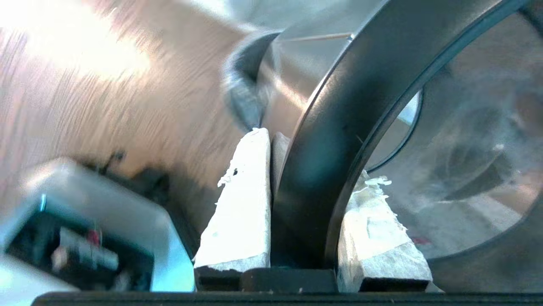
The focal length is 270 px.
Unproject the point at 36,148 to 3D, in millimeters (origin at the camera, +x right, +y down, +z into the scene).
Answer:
(-670, -18, 772)

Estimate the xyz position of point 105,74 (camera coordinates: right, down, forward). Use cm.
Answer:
(-46.5, -22.5, 75.9)

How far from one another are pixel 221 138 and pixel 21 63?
0.591m

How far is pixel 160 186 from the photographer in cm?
72.1

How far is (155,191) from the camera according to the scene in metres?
0.681

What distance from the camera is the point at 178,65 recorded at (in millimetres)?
758

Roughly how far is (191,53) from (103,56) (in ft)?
0.810

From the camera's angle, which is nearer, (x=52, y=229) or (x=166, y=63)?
(x=52, y=229)

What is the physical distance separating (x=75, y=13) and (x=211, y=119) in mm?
474

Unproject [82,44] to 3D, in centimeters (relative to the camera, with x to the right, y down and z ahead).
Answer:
(-52.7, -30.8, 75.3)

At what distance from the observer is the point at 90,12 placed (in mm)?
748

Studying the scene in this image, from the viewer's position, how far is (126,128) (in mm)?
771

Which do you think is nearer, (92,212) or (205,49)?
(92,212)

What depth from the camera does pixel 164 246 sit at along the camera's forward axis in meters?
0.567

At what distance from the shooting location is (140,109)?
76.7 cm

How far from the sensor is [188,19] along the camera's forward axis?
74.9 centimetres

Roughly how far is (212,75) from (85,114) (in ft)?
1.236

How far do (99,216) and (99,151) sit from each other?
0.289 metres

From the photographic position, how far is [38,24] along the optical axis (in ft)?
2.453

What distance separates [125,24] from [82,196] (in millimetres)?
487

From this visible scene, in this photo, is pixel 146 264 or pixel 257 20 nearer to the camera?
pixel 146 264
